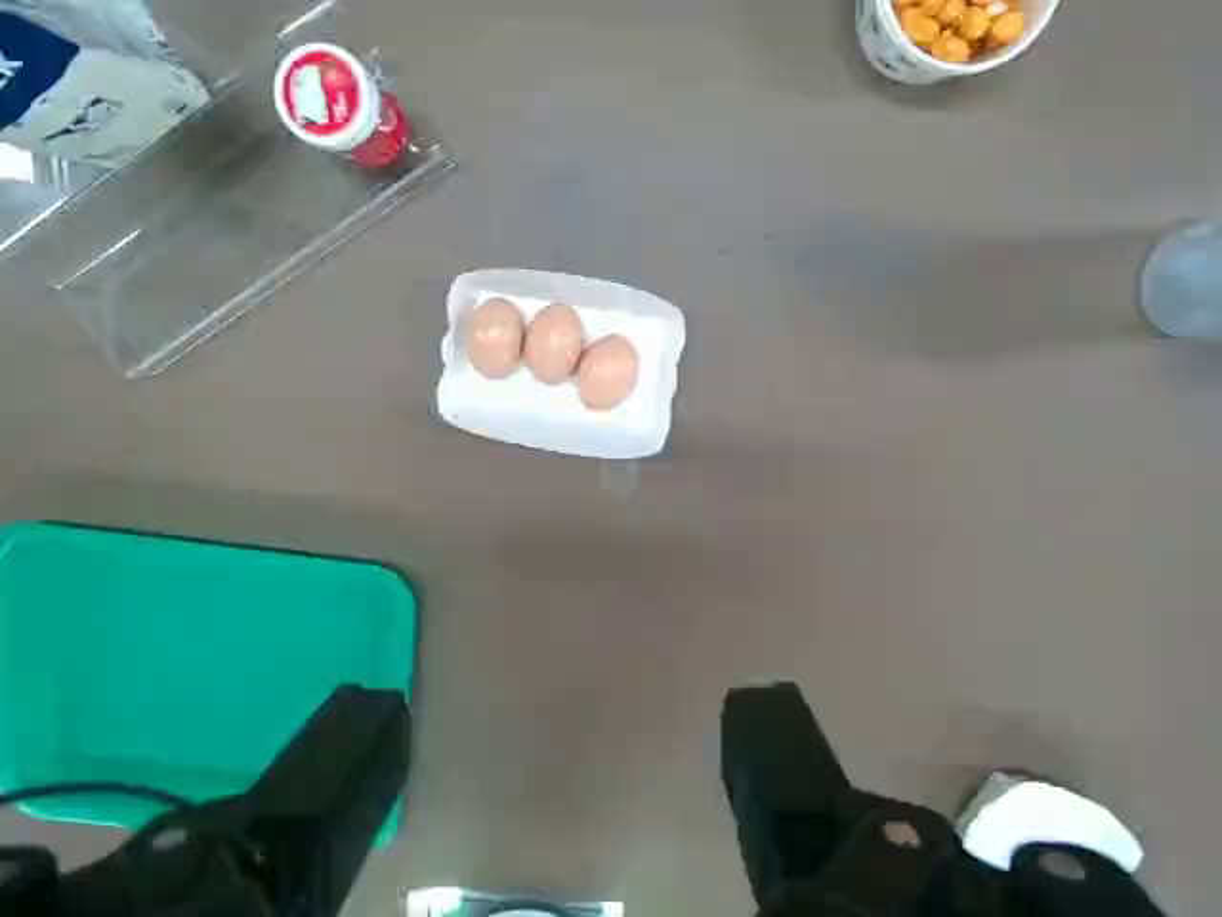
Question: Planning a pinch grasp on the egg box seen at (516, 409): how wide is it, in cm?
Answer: About 17.7 cm.

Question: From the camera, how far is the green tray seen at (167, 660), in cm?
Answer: About 61.6 cm.

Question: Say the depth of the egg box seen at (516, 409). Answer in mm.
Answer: About 555 mm.

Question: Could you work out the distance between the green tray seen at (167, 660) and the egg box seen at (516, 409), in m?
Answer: About 0.371 m.

